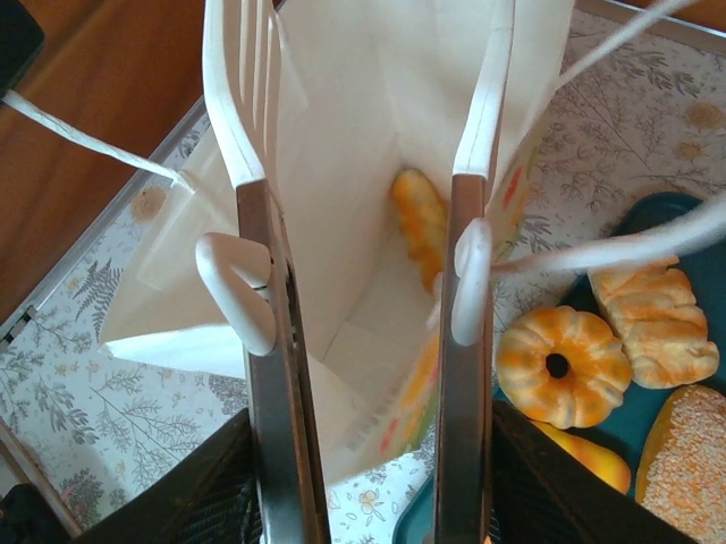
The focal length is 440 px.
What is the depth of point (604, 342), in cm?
30.3
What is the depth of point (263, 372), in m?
0.080
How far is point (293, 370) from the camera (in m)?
0.081
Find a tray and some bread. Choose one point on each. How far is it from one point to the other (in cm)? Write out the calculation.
Tray: pixel (621, 433), depth ≈ 32.2 cm
Bread: pixel (647, 303), depth ≈ 30.6 cm
Gap in the image plane ≈ 9.8 cm
Depth gap = 32.2 − 30.6 = 1.6 cm
Distance = √(gap in the image plane² + depth gap²) = √(9.8² + 1.6²) = 9.9 cm
